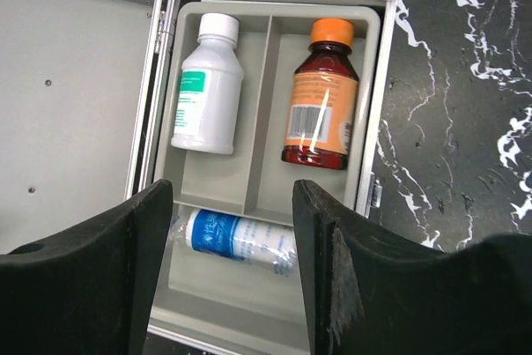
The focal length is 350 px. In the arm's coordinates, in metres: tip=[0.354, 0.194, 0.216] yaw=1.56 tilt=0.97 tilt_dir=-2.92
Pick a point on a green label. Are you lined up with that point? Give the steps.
Green label: pixel (192, 82)
Going straight down, the gripper lands at: (302, 174)
Offset right in the picture ≈ -0.060 m
Offset up in the picture ≈ 0.066 m
Picture right, in the arm's axes = (cos(yaw), sin(yaw)) = (cos(1.56), sin(1.56)) = (0.011, 1.000)
Picture up, in the arm's axes = (-sin(yaw), cos(yaw)) = (-1.000, 0.011)
Move = offset right × picture right + offset up × picture up = -0.060 × (0.011, 1.000) + 0.066 × (-1.000, 0.011) = (-0.067, -0.059) m
New position = tip + move = (0.354, 0.194) + (-0.067, -0.059) = (0.287, 0.135) m
Distance to move = √((-0.067)² + (-0.059)²) = 0.089 m
Lined up (within 0.02 m)? 0.089 ≥ 0.02, so no
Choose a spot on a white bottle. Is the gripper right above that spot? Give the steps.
White bottle: pixel (211, 70)
Going straight down, the gripper lands at: (302, 174)
Offset right in the picture ≈ -0.045 m
Offset up in the picture ≈ 0.075 m
Picture right, in the arm's axes = (cos(yaw), sin(yaw)) = (cos(1.56), sin(1.56)) = (0.011, 1.000)
Picture up, in the arm's axes = (-sin(yaw), cos(yaw)) = (-1.000, 0.011)
Move = offset right × picture right + offset up × picture up = -0.045 × (0.011, 1.000) + 0.075 × (-1.000, 0.011) = (-0.075, -0.044) m
New position = tip + move = (0.354, 0.194) + (-0.075, -0.044) = (0.279, 0.150) m
Distance to move = √((-0.075)² + (-0.044)²) = 0.087 m
Lined up (within 0.02 m)? 0.087 ≥ 0.02, so no
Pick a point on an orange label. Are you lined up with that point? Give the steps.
Orange label: pixel (323, 97)
Going straight down, the gripper lands at: (302, 174)
Offset right in the picture ≈ 0.031 m
Offset up in the picture ≈ 0.051 m
Picture right, in the arm's axes = (cos(yaw), sin(yaw)) = (cos(1.56), sin(1.56)) = (0.011, 1.000)
Picture up, in the arm's axes = (-sin(yaw), cos(yaw)) = (-1.000, 0.011)
Move = offset right × picture right + offset up × picture up = 0.031 × (0.011, 1.000) + 0.051 × (-1.000, 0.011) = (-0.051, 0.032) m
New position = tip + move = (0.354, 0.194) + (-0.051, 0.032) = (0.303, 0.226) m
Distance to move = √((-0.051)² + 0.032²) = 0.060 m
Lined up (within 0.02 m)? 0.060 ≥ 0.02, so no
